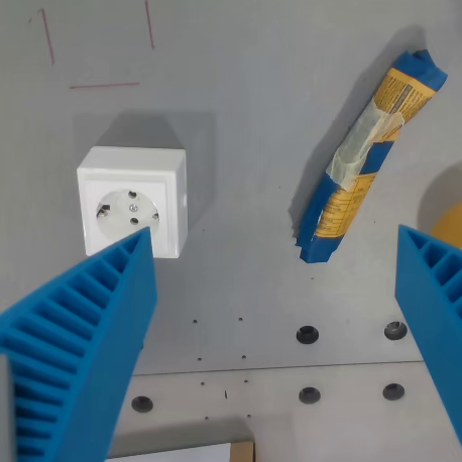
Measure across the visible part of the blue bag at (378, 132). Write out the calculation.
Real span ≈ 15.7 cm
Endpoints: (299, 256), (429, 55)
Apparent span = √((429 − 299)² + (256 − 55)²) = 239 px
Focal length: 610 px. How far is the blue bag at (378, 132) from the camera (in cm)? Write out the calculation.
Distance from the camera = focal length × real span / apparent span = 610 × 15.7 / 239 = 40.1 cm
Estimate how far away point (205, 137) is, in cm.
42.0
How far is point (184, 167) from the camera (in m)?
0.418
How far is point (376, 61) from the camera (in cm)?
39.9
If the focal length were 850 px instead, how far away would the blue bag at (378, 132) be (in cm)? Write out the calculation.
Distance from the camera = focal length × real span / apparent span = 850 × 15.7 / 239 = 55.8 cm
